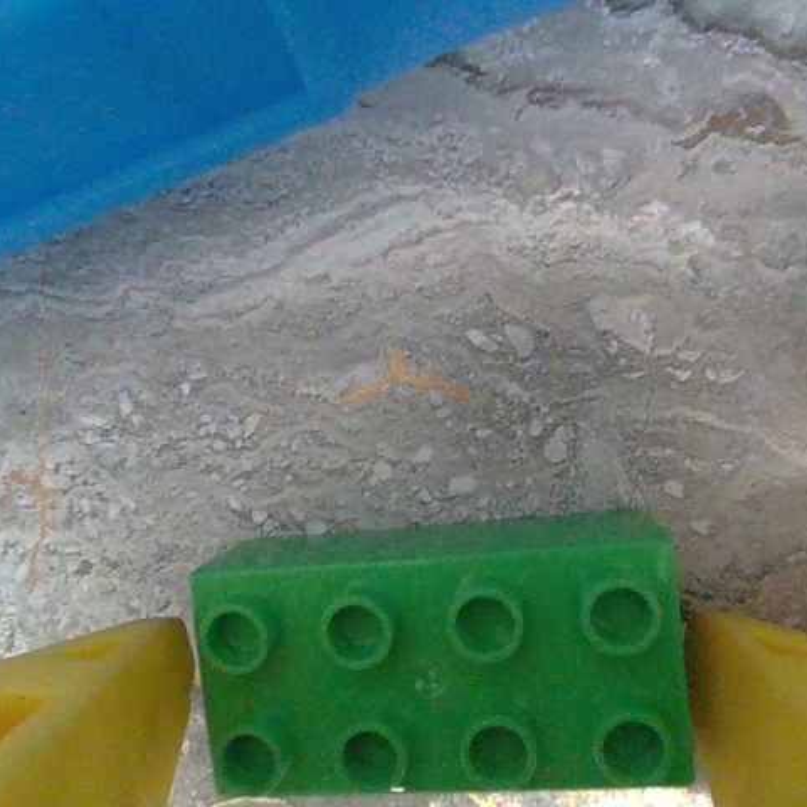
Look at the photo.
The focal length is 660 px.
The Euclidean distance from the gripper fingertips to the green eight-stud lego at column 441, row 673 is 0.4in.
